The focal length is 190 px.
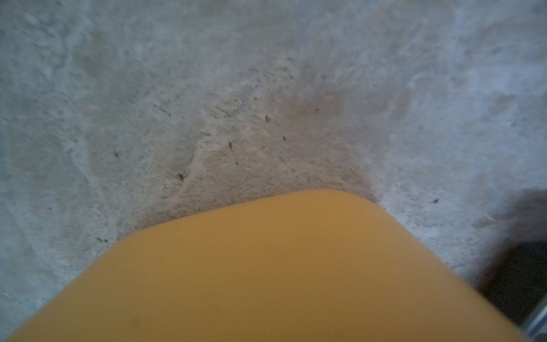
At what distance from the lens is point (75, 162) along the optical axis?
81 mm

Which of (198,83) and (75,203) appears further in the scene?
(75,203)

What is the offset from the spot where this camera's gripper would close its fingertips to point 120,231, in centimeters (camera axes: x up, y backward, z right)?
(2.8, -0.2, -7.2)

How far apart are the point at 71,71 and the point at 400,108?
11.7cm

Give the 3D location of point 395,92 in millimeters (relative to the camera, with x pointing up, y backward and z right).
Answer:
(29, -66, 45)

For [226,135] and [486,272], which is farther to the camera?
[486,272]

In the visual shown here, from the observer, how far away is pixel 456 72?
0.063m

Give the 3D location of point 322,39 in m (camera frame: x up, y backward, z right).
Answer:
(0.042, -0.060, 0.018)

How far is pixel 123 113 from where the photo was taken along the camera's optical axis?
72 mm

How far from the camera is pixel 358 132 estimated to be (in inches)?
2.83

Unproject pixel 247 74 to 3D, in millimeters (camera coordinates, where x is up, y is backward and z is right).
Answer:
(34, -65, -6)

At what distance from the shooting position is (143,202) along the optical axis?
0.290ft

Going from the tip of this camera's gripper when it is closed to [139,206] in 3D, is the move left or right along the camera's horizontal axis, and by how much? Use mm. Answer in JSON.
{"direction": "left", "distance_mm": 58}

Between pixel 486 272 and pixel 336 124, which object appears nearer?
pixel 336 124

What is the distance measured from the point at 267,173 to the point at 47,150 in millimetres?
92

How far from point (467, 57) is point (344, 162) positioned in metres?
0.047

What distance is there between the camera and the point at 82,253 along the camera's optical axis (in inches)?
4.08

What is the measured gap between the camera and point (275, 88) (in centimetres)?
6.7

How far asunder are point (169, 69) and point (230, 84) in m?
0.021

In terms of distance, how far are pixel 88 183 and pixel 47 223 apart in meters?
0.037

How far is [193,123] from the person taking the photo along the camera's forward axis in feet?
0.239

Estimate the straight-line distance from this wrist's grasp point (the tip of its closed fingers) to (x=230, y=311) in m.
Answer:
0.061

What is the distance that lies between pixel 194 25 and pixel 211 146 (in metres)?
0.037

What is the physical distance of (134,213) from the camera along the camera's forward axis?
9.1cm
